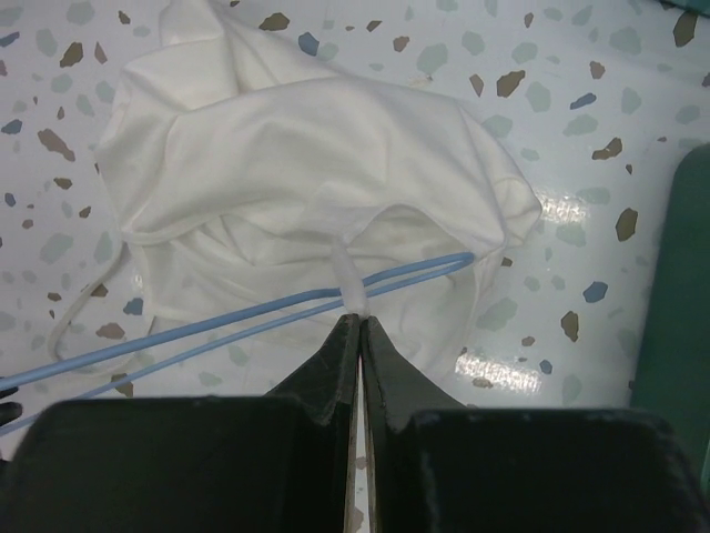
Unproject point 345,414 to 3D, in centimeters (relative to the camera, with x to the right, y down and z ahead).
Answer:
(-0.3, 2.2, 6.8)

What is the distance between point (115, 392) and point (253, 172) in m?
0.192

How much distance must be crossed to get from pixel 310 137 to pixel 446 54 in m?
0.105

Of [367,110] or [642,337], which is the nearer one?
[367,110]

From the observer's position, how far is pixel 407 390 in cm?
8.3

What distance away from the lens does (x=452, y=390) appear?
0.945 ft

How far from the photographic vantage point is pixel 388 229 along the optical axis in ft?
0.843

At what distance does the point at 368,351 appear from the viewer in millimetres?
108

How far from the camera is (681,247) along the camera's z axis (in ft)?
0.796

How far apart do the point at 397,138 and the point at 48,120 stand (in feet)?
0.797

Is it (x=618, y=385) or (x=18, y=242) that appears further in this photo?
(x=18, y=242)

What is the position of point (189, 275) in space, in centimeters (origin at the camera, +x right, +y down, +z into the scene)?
(-11.8, 0.2, 29.5)

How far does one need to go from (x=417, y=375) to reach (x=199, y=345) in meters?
0.243

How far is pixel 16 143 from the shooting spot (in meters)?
0.298

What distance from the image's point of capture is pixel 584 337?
0.912ft

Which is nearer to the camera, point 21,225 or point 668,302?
point 668,302

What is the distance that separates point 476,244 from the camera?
0.238m
